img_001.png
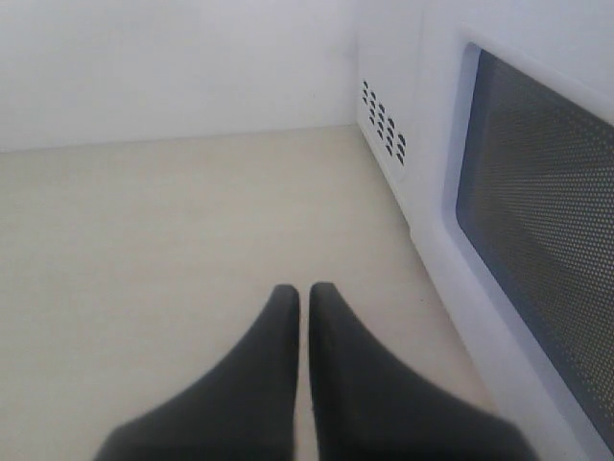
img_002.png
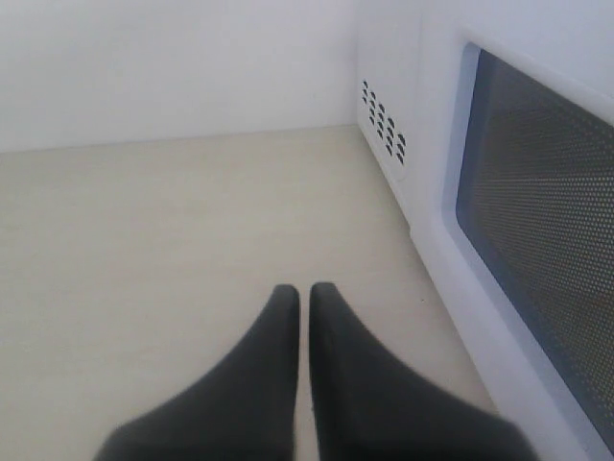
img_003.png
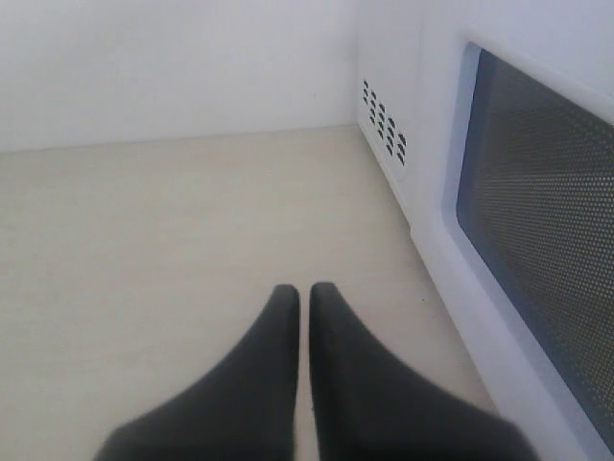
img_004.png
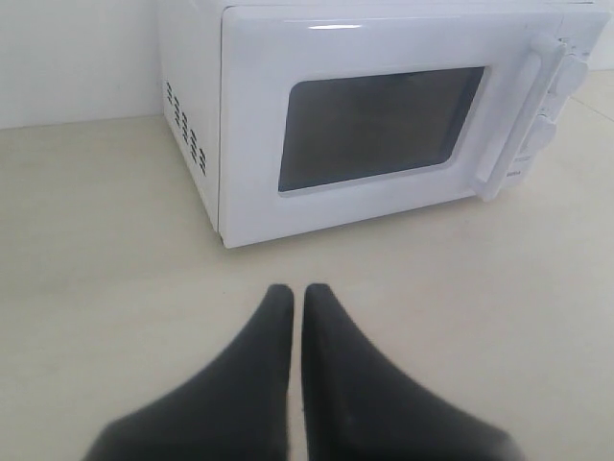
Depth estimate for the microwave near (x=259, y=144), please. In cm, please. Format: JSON {"value_cm": 42.5}
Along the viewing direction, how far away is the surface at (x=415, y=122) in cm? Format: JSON {"value_cm": 48.7}
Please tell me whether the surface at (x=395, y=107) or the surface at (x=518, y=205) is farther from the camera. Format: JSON {"value": "surface at (x=518, y=205)"}
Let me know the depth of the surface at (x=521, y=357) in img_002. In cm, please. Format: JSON {"value_cm": 25.1}
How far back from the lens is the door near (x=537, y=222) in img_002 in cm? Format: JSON {"value_cm": 23.8}
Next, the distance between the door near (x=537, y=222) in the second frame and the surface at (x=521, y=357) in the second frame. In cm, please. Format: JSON {"value_cm": 7.3}
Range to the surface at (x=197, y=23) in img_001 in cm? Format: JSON {"value_cm": 57.2}
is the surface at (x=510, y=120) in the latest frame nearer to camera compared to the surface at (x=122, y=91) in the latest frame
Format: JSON {"value": true}
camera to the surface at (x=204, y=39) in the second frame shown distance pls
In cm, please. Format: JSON {"value_cm": 58.4}
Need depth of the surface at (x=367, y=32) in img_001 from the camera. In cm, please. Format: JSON {"value_cm": 54.3}
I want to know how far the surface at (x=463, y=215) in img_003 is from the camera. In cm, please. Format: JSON {"value_cm": 32.9}
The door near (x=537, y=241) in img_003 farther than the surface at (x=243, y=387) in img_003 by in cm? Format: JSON {"value_cm": 17.0}
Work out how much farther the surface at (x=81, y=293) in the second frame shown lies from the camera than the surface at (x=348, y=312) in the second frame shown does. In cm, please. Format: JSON {"value_cm": 30.8}
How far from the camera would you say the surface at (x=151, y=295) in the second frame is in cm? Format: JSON {"value_cm": 39.9}
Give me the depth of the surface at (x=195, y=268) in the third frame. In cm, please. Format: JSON {"value_cm": 42.6}
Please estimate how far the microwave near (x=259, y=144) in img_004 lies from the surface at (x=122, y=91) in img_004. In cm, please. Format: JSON {"value_cm": 33.3}
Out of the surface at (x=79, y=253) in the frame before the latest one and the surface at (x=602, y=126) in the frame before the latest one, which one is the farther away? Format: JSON {"value": "surface at (x=79, y=253) in the frame before the latest one"}
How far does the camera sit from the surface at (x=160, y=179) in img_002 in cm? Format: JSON {"value_cm": 57.3}
